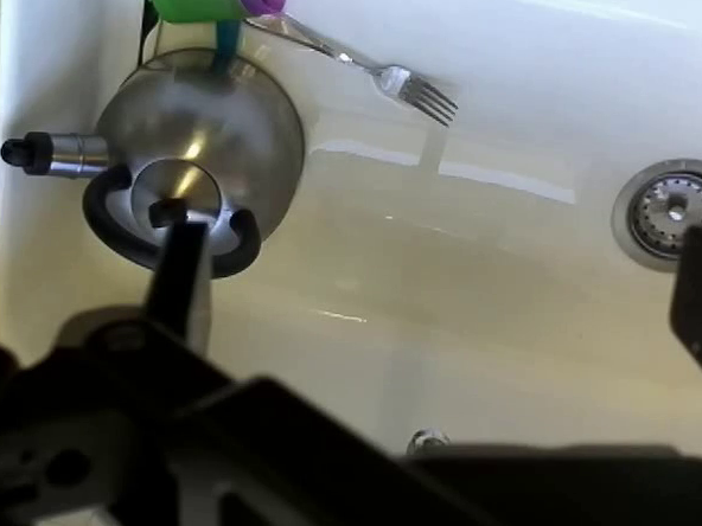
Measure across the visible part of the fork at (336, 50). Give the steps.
Physical size ≈ 19.2 cm
Edge pixels: (266, 14), (456, 112)
Size in pixels = √((456 - 266)² + (112 - 14)²) = 214 px
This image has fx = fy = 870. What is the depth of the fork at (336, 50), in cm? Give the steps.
Distance from the camera = focal length · physical size / size in pixels = 870 · 19.2 / 214 = 78.1 cm
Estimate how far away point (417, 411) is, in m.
0.805
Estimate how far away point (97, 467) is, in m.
0.116
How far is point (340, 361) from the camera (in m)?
0.845
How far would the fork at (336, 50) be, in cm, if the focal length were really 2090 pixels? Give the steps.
Distance from the camera = focal length · physical size / size in pixels = 2090 · 19.2 / 214 = 187.5 cm
